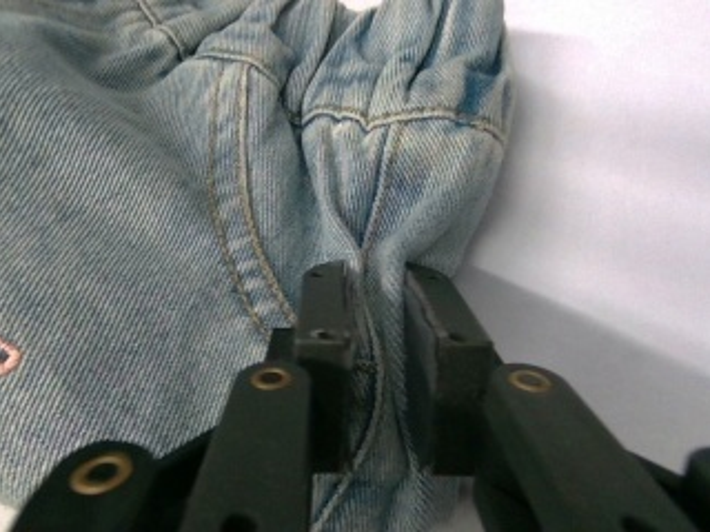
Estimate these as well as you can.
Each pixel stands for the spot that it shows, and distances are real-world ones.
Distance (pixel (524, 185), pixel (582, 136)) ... 20 mm
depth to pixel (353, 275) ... 104 mm
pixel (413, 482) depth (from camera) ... 91 mm
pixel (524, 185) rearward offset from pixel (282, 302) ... 25 mm
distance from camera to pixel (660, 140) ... 129 mm
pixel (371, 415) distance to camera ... 92 mm
